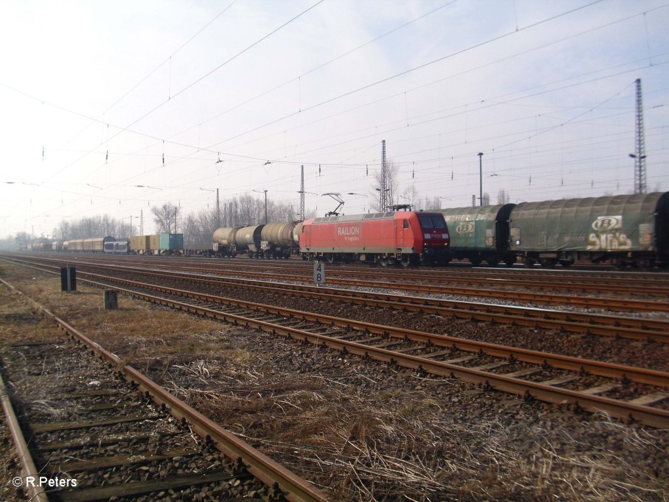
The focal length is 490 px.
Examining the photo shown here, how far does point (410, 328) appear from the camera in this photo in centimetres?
1061

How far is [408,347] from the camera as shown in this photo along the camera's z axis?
8.87 metres

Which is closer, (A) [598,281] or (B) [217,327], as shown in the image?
(B) [217,327]

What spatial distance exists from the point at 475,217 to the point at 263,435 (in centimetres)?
2460

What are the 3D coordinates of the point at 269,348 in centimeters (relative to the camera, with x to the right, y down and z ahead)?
(-124, 187, 933)

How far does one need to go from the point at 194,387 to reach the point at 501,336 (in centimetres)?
587

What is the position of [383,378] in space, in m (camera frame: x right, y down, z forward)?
(0.73, 1.88, 7.23)

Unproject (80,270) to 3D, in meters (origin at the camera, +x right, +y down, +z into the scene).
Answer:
(-17.51, 1.37, 33.62)

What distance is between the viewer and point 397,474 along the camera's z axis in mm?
4121

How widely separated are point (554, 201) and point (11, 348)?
2410cm

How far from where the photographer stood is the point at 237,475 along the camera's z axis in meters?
4.17

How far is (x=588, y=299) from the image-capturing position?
1255cm

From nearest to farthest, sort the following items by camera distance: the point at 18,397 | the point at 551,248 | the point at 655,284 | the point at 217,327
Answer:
the point at 18,397
the point at 217,327
the point at 655,284
the point at 551,248

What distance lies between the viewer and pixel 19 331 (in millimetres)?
11555

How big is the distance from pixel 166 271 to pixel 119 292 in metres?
9.84

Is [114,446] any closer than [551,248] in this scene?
Yes

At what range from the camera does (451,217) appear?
29234 millimetres

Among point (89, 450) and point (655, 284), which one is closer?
point (89, 450)

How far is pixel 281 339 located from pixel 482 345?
13.4 ft

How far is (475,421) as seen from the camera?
215 inches

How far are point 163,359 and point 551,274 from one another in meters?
16.8

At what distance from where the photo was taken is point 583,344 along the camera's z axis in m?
8.67

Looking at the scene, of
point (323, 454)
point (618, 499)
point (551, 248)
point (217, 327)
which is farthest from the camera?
point (551, 248)
